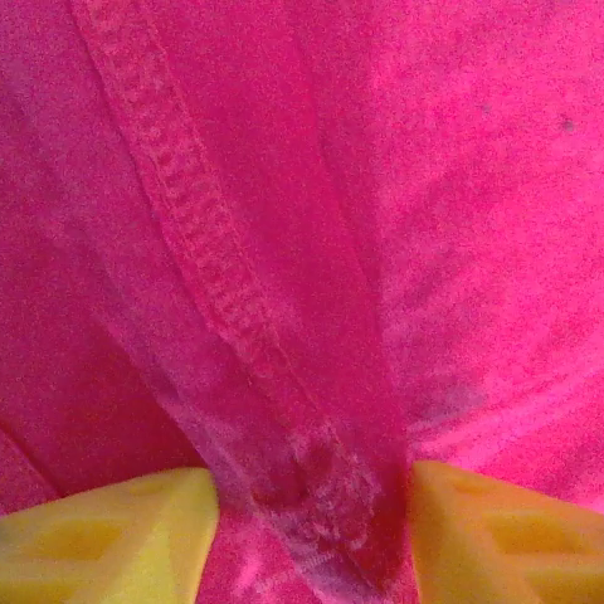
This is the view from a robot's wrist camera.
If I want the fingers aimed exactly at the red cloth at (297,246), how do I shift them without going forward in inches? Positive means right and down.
[0.0, -1.9]

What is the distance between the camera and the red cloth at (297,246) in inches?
2.9

